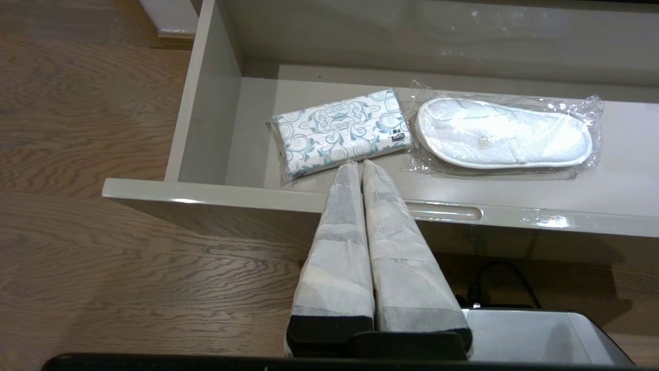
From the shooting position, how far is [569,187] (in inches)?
19.68

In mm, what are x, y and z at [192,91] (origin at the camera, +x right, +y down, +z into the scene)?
(-179, -130, 436)

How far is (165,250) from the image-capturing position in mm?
904

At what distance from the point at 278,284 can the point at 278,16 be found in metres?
0.648

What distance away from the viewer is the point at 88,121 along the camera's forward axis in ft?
3.281

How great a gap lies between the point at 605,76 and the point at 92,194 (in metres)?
1.214

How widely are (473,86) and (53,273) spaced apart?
1.112 meters

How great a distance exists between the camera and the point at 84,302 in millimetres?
869

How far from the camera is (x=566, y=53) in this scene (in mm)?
490

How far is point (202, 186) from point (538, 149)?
0.476 meters

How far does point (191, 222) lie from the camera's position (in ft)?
1.477

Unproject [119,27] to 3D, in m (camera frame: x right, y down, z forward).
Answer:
(-0.682, -0.535, 1.074)

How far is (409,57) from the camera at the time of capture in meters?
0.525

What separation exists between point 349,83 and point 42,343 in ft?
3.253

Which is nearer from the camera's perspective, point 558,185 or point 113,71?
point 558,185

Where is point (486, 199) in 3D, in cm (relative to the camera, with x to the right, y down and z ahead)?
(23.6, 1.3, 49.8)

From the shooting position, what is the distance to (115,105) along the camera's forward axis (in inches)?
39.86

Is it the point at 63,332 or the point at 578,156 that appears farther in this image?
the point at 63,332

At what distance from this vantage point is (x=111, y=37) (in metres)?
1.065

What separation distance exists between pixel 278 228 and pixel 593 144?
0.499 metres

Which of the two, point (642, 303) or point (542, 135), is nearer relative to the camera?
point (542, 135)
